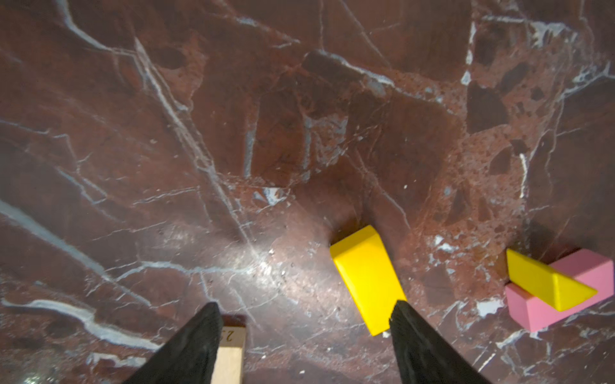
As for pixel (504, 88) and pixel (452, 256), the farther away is pixel (452, 256).
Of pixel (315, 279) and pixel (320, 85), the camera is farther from pixel (315, 279).
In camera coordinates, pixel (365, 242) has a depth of one hundred nineteen millimetres.
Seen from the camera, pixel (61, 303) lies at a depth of one hundred twenty-five millimetres.
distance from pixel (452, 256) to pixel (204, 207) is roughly one hundred fifty-nine millimetres
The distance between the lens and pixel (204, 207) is one hundred twenty millimetres.
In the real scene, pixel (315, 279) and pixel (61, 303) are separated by one hundred forty-nine millimetres, point to point.
